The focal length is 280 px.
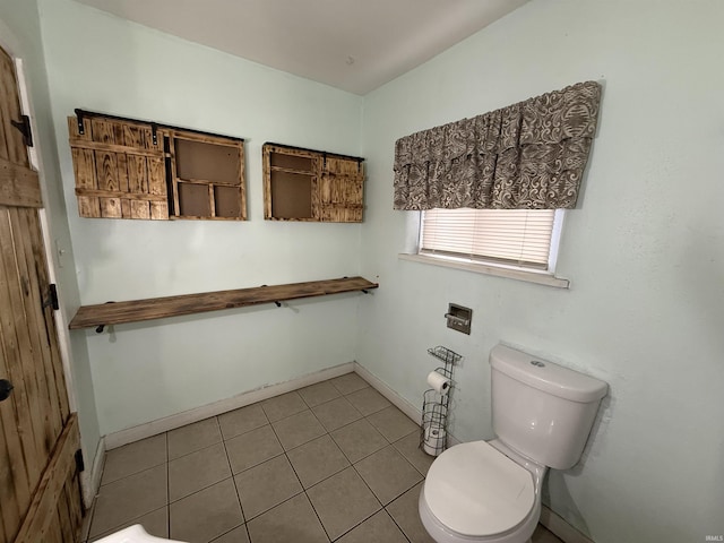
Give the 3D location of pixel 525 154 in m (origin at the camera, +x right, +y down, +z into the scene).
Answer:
(0.75, -0.54, 1.30)

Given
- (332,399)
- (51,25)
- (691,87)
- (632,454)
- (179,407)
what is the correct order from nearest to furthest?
(691,87), (632,454), (51,25), (179,407), (332,399)

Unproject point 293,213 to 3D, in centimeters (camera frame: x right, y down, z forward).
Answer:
(-53, -45, 219)

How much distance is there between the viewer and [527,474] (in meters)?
1.22

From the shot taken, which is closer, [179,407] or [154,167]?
[154,167]

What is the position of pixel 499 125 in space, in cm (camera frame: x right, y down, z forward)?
(67, -72, 139)

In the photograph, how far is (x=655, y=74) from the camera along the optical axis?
100cm

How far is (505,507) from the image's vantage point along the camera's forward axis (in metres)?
1.07

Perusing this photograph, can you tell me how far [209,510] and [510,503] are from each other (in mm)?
1423

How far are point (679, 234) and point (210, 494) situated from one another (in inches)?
93.7

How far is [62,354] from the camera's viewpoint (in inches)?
50.5

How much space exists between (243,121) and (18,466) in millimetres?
1965

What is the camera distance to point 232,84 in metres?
1.88

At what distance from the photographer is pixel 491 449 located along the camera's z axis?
1344 millimetres

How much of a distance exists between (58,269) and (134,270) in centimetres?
44

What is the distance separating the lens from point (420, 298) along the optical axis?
6.63 feet

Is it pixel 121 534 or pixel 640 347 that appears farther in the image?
pixel 640 347

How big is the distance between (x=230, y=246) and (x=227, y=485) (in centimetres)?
145

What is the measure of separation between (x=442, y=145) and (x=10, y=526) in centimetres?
224

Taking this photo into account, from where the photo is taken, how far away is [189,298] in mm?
1859

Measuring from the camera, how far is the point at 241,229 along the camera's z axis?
6.68ft

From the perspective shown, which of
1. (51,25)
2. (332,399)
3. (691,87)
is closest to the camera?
(691,87)

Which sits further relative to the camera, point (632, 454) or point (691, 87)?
point (632, 454)
